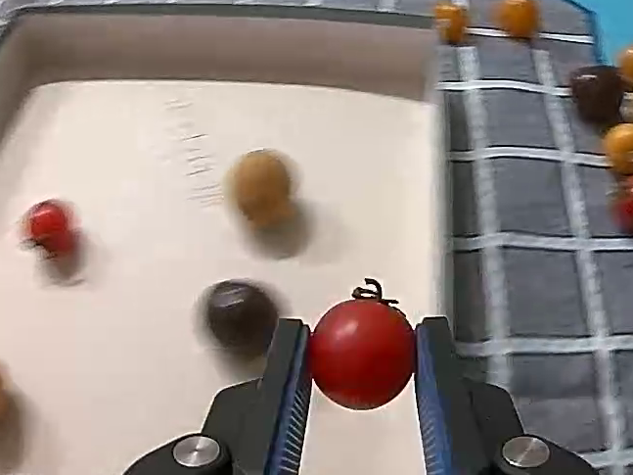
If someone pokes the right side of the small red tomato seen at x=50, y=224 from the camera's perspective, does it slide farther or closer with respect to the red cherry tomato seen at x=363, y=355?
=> Farther
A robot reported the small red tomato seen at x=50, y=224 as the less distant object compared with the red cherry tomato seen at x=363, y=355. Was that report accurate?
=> No
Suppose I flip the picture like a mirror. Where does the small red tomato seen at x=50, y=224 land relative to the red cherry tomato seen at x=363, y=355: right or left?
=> Right
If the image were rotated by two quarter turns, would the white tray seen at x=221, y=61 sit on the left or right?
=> Right
